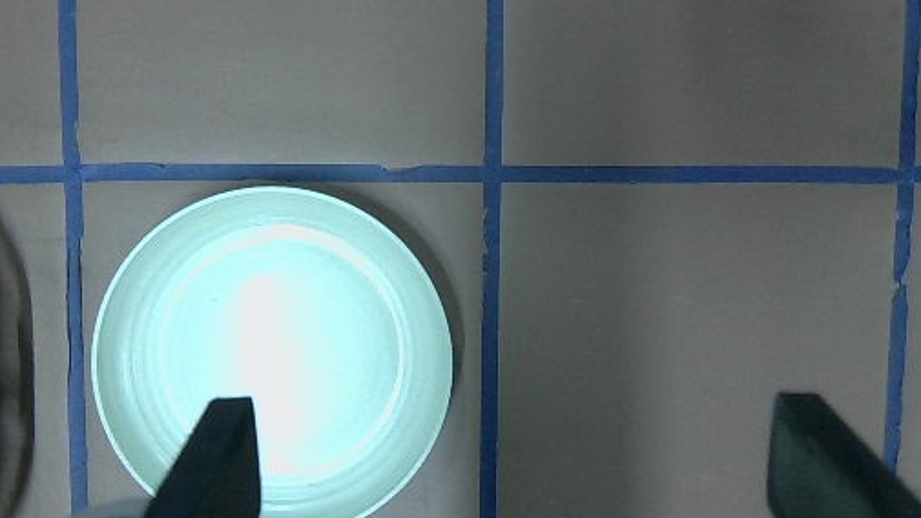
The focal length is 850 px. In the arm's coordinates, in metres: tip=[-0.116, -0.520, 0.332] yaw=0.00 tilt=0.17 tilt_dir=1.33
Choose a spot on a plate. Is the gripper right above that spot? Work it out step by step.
Plate: at (276, 296)
Going straight down, the gripper lands at: (462, 257)
Offset right in the picture ≈ -0.105 m
Offset up in the picture ≈ -0.020 m
Picture right, in the arm's axes = (cos(yaw), sin(yaw)) = (cos(0.00), sin(0.00)) = (1.000, 0.000)
Picture up, in the arm's axes = (-sin(yaw), cos(yaw)) = (0.000, 1.000)
Move = offset right × picture right + offset up × picture up = -0.105 × (1.000, 0.000) + (-0.020) × (0.000, 1.000) = (-0.105, -0.020) m
Target = tip + move = (-0.116, -0.520) + (-0.105, -0.020) = (-0.221, -0.540) m
Distance to move = √((-0.105)² + (-0.020)²) = 0.107 m
Lined up (within 0.02 m)? 0.107 ≥ 0.02, so no
